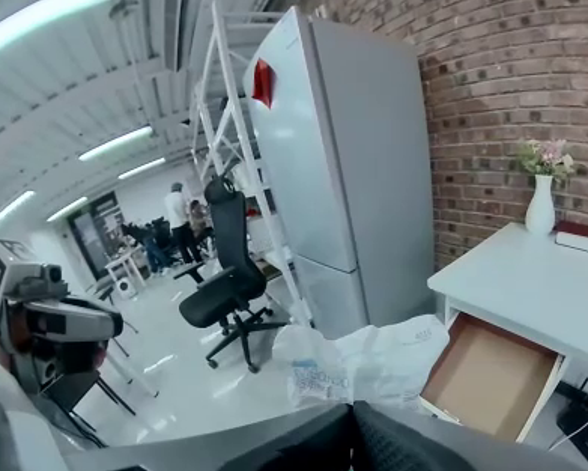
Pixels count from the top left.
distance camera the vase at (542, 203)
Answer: 50.2 centimeters.
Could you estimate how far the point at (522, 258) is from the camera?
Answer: 44.7 centimeters.
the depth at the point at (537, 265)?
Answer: 39.5 centimeters.
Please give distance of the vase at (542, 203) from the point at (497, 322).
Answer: 50.8 centimeters.
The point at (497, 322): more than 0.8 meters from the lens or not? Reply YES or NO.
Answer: NO.
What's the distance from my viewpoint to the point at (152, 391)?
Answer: 139.8 centimeters.
